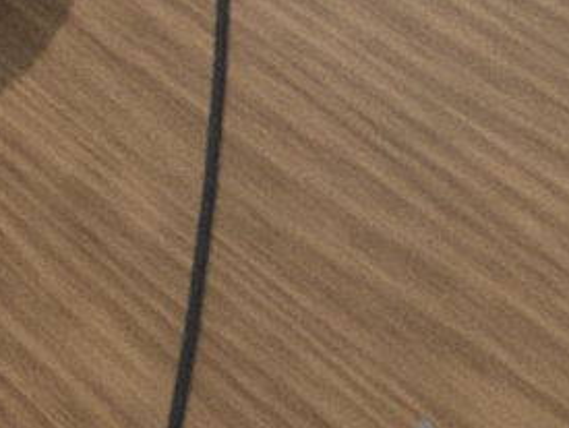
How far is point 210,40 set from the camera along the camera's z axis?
28.4 cm

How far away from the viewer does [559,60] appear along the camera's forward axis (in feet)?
0.86

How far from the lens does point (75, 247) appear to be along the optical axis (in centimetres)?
27.5

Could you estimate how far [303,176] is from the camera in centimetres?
26.7

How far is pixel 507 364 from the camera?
245 millimetres

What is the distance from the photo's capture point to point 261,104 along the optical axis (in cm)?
27.5

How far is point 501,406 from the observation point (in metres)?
0.24
